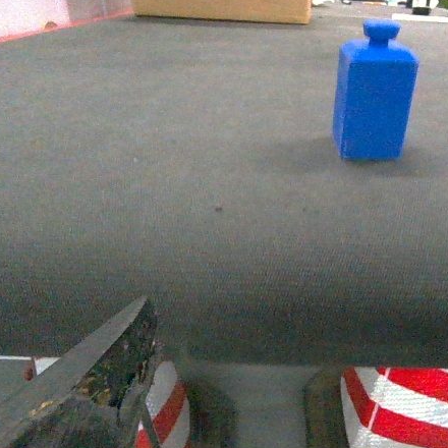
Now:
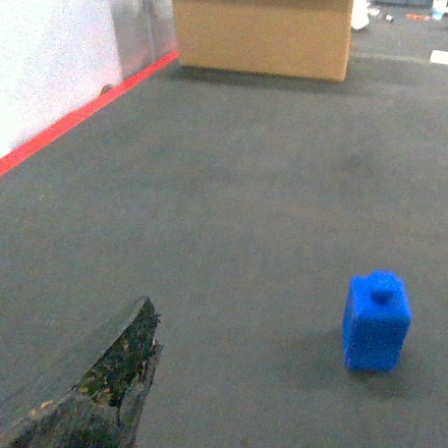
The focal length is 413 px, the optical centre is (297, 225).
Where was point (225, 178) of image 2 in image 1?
[186, 64]
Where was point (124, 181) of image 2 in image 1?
[69, 65]
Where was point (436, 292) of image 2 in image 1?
[434, 116]
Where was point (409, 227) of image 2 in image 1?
hidden
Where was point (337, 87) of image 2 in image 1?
[301, 26]
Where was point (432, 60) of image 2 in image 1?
[393, 18]
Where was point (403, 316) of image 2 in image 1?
[408, 59]
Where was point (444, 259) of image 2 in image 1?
[437, 100]
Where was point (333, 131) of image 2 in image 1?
[301, 44]
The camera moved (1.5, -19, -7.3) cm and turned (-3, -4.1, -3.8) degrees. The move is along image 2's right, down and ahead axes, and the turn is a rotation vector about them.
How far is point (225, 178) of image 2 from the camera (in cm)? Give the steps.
In image 1: (186, 64)
Lens distortion: small
With the camera's turn undone = (186, 64) rotated by (3, 4.1, 3.8) degrees = (227, 35)
Disparity in y = 35 − 178 = -143 px
Pixels from centre = 35 − 225 = -190 px
Depth = (focal length × move down − pixels from centre × move ahead) ÷ disparity = (413 × (-19) − (-190) × (-7.3)) ÷ (-143) = (-7847 − 1387) ÷ (-143) = -9234 ÷ (-143) = 64.6 cm
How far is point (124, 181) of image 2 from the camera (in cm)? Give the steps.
In image 1: (69, 65)
Lens distortion: small
With the camera's turn undone = (69, 65) rotated by (3, 4.1, 3.8) degrees = (113, 32)
Disparity in y = 32 − 181 = -149 px
Pixels from centre = 32 − 225 = -193 px
Depth = (focal length × move down − pixels from centre × move ahead) ÷ disparity = (413 × (-19) − (-193) × (-7.3)) ÷ (-149) = (-7847 − 1408.9) ÷ (-149) = -9255.9 ÷ (-149) = 62.1 cm
